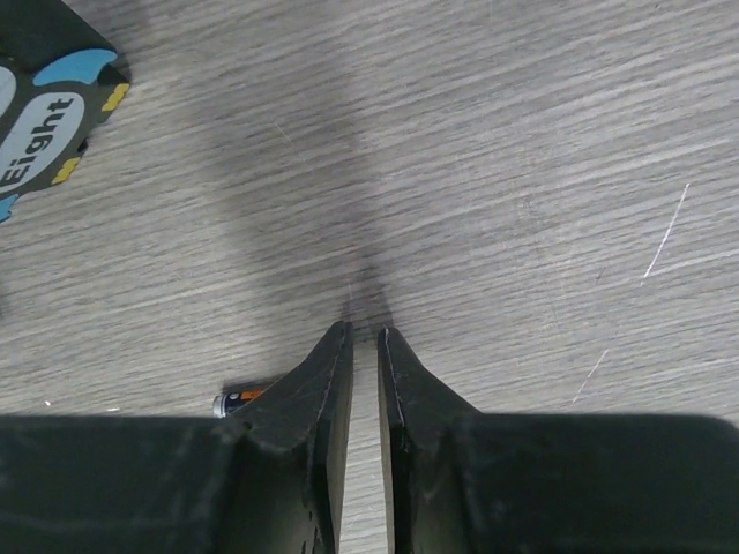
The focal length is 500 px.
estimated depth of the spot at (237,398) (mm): 155
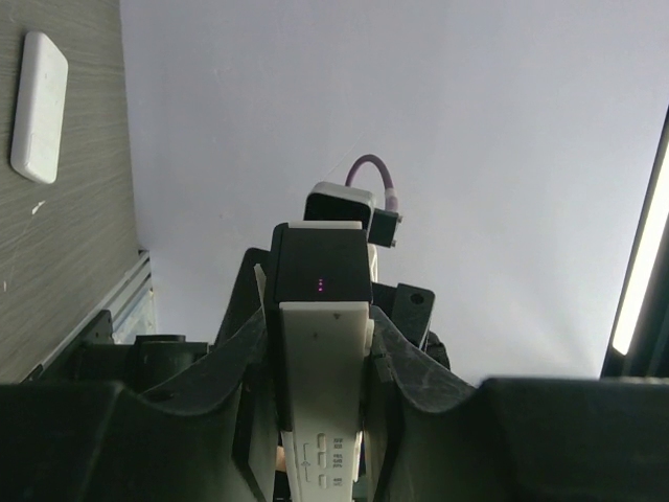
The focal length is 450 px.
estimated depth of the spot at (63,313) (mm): 494
